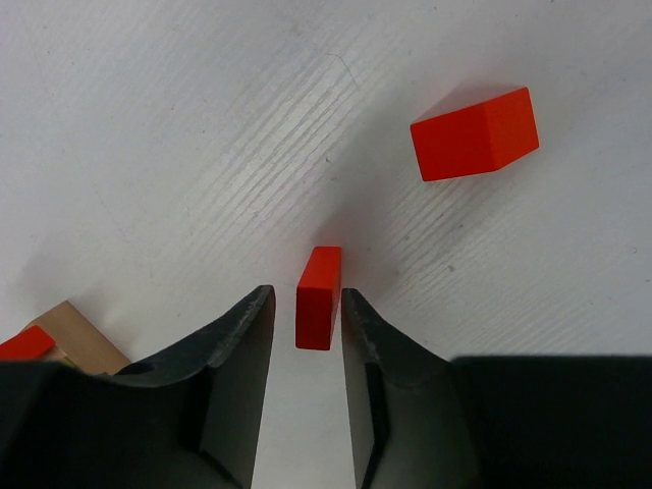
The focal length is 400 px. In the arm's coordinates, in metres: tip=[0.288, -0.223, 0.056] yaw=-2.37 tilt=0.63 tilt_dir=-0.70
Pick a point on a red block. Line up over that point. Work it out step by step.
Red block: pixel (479, 138)
Spot straight below the gripper: (307, 296)
Error right in the image ~ 0.063 m
Error up in the image ~ 0.057 m
Image right, in the arm's axes = (cos(yaw), sin(yaw)) = (cos(-2.37), sin(-2.37)) = (-0.717, -0.697)
Image up, in the arm's axes = (-sin(yaw), cos(yaw)) = (0.697, -0.717)
Move = error right * image right + error up * image up = 0.063 * (-0.717, -0.697) + 0.057 * (0.697, -0.717) = (-0.005, -0.085) m
Target = tip + move = (0.288, -0.223) + (-0.005, -0.085) = (0.283, -0.308) m
Length of the move = sqrt((-0.005)**2 + (-0.085)**2) = 0.085 m
Lined up already (within 0.02 m)? 0.085 >= 0.02, so no
